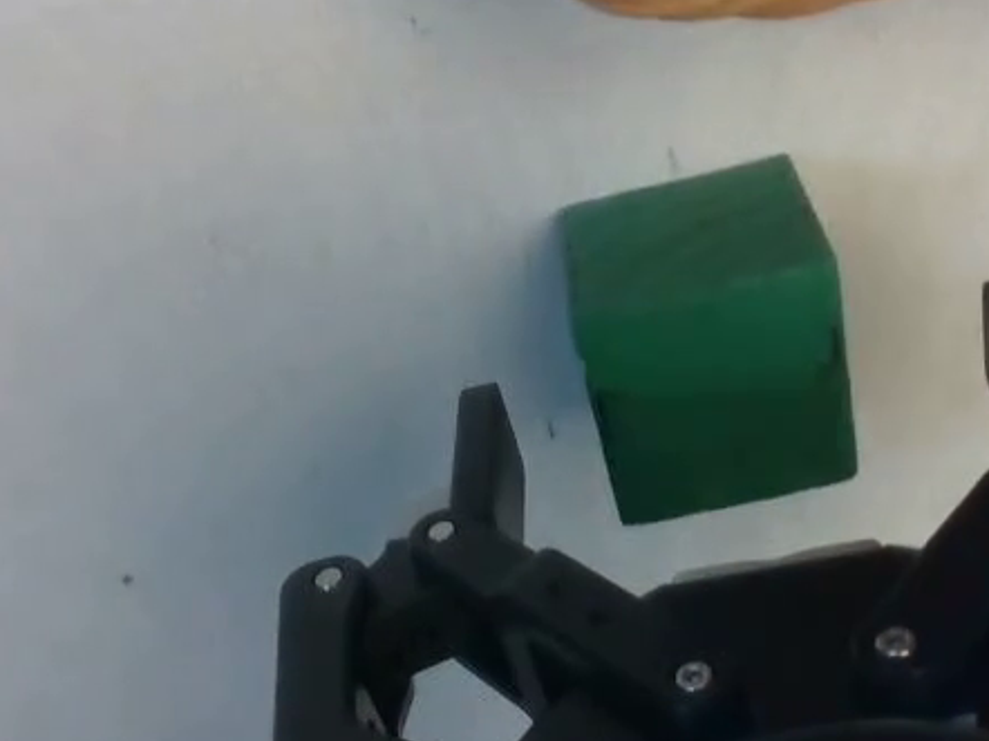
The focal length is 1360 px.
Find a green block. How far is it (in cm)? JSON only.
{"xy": [708, 310], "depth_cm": 24.4}
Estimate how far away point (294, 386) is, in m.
0.310
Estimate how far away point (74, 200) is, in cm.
28.3
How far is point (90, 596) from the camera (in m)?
0.345
